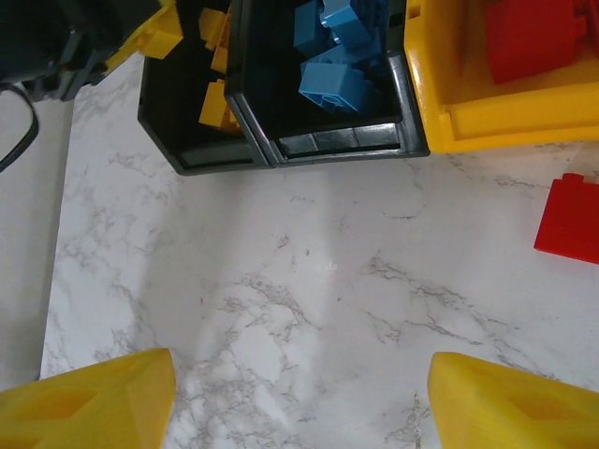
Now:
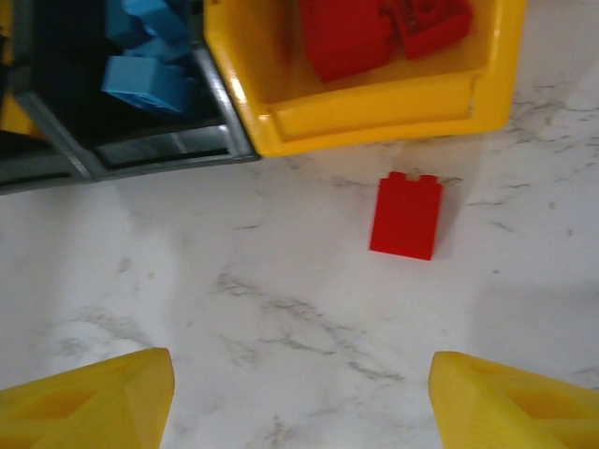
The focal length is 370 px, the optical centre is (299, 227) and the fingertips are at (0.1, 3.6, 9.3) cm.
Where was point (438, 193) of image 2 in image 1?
out of view
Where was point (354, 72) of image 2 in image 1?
[533, 73]
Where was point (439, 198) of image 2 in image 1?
out of view
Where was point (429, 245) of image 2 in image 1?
out of view
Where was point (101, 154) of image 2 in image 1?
[281, 145]
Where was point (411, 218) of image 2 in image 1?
[587, 220]
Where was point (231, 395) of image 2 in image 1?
[373, 367]
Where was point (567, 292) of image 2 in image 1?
out of view
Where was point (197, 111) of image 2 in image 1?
[370, 110]
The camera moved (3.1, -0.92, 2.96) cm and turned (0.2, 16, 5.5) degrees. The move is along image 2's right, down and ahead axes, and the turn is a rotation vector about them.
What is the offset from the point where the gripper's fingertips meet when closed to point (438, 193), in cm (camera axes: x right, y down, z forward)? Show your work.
Match in image 1: out of view, so can't triangulate
Depth by eye ~ 18.0 cm
Right of the camera = (x - centre x) * depth / focal length = (438 - 299) * 18.0 / 370 = 6.8 cm
Down from the camera = (y - centre y) * depth / focal length = (193 - 227) * 18.0 / 370 = -1.7 cm
From the fingertips = (right, down, depth) - fingertips = (6.8, -1.7, 18.0) - (0.1, 3.6, 9.3) = (6.7, -5.3, 8.7) cm
Between the fingers? no
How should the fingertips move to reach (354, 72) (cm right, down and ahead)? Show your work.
Match in image 1: (533, 73)
Lens distortion: small, but the parallax is too slight for a reliable depth
Depth by eye ~ 20.6 cm
Right of the camera = (x - centre x) * depth / focal length = (354 - 299) * 20.6 / 370 = 3.1 cm
Down from the camera = (y - centre y) * depth / focal length = (72 - 227) * 20.6 / 370 = -8.6 cm
From the fingertips = (right, down, depth) - fingertips = (3.1, -8.6, 20.6) - (0.1, 3.6, 9.3) = (3.0, -12.2, 11.3) cm
Between the fingers? no
